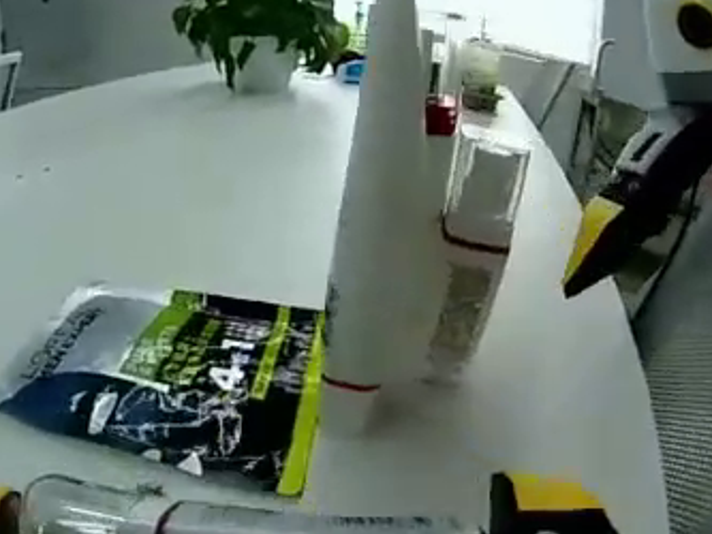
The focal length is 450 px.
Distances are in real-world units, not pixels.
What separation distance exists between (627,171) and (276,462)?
212 mm

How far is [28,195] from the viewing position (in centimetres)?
35.9

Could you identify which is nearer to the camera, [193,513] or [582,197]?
[193,513]

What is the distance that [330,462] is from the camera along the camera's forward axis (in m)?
0.17

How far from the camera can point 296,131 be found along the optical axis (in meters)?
0.61

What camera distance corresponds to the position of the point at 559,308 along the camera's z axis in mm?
295

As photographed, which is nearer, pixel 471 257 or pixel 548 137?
pixel 471 257

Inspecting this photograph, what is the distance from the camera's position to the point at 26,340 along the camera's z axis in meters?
0.20

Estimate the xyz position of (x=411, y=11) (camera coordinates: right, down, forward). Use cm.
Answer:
(1.7, -6.2, 9.8)

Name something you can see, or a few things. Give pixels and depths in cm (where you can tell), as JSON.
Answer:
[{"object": "tall white tube", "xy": [379, 193], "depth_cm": 12.6}, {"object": "clear pump bottle", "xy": [480, 225]}, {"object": "potted plant", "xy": [261, 18], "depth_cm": 78.5}]

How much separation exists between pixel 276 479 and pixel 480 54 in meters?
0.98

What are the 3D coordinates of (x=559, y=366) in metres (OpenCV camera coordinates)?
(0.122, 0.056, 0.242)

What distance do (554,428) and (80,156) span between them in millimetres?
556

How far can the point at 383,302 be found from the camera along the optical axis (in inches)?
5.84

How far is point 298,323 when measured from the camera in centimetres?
24.4

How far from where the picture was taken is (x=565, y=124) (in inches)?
80.20

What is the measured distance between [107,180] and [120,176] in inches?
0.62

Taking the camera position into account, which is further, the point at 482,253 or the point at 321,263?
the point at 321,263
